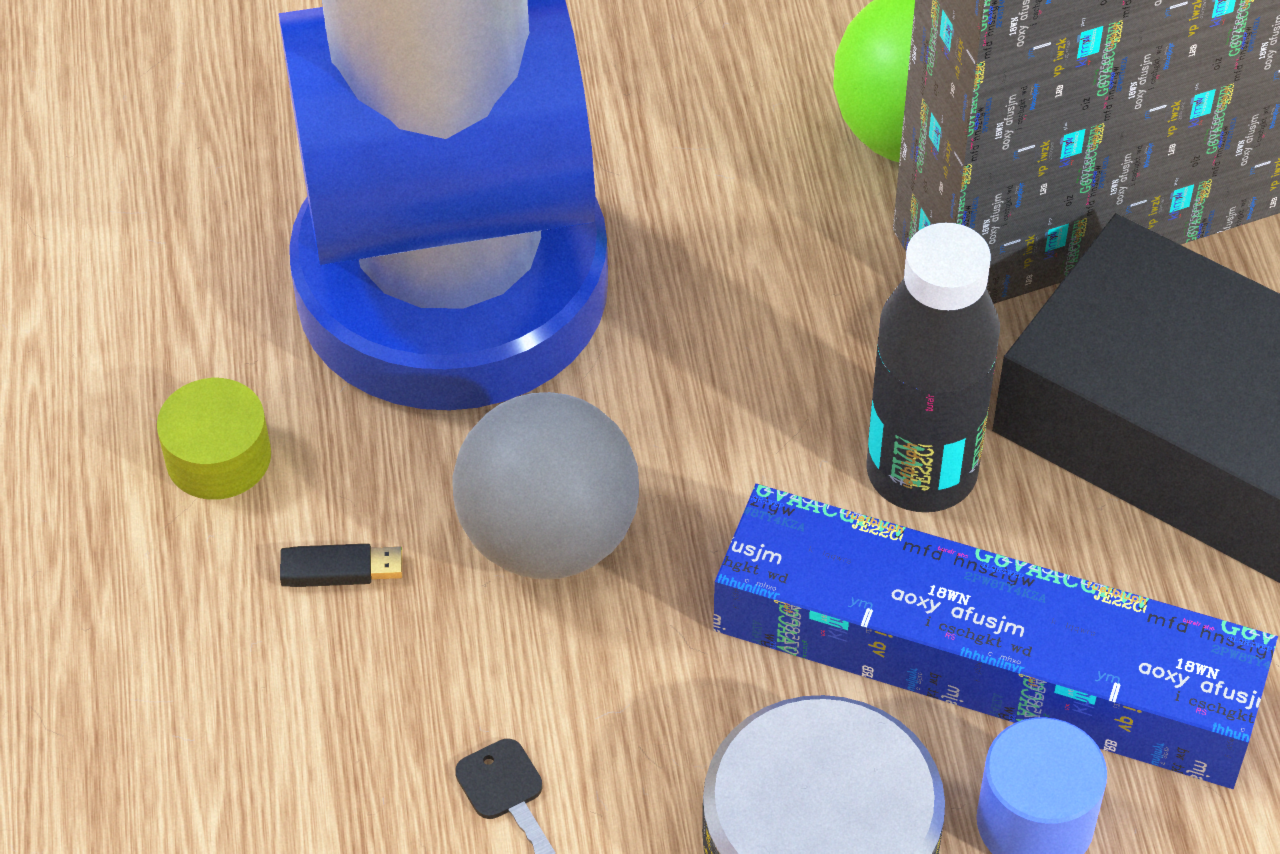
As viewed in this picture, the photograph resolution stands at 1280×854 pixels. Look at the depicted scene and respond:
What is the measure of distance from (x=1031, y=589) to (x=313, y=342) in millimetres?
309

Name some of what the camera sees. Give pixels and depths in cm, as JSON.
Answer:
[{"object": "cylinder", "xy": [1041, 789], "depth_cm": 99.8}, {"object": "key", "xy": [504, 787], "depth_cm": 104.2}]

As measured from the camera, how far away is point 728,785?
1005mm

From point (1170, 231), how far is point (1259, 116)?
0.215 ft

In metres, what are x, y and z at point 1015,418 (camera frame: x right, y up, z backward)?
(0.147, 0.003, -1.122)

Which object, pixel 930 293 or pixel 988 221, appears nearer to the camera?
pixel 930 293

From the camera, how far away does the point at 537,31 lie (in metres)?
1.06

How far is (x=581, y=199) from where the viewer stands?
3.533ft

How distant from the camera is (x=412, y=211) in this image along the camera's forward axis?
1.06 m

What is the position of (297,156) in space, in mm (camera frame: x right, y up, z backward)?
(-147, 116, -1227)

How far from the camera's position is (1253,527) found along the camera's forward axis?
3.540 ft

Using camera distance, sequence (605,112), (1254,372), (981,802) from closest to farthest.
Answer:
(981,802), (1254,372), (605,112)

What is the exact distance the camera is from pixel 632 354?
3.814 ft

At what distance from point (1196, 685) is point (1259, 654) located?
1.08 inches

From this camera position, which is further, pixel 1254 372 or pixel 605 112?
pixel 605 112

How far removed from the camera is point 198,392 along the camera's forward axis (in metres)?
1.12

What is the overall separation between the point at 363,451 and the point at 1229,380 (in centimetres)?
33.8

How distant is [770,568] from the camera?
1058 mm
